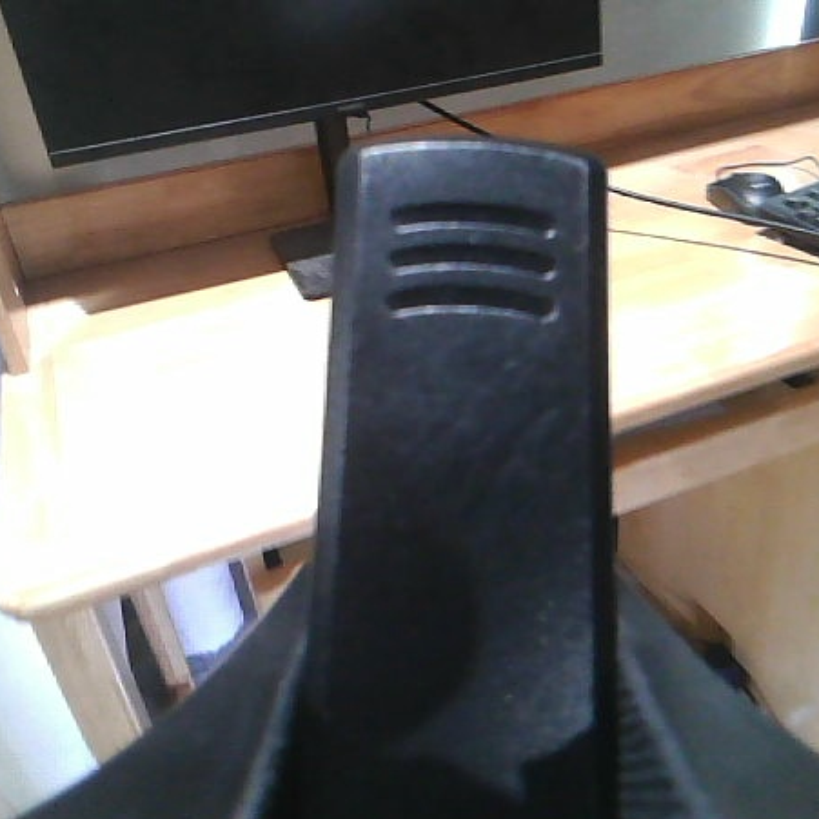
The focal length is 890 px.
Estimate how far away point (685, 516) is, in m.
1.32
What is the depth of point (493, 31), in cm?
86.4
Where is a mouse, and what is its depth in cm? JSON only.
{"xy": [740, 191], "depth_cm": 94.6}
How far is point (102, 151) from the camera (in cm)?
78.2
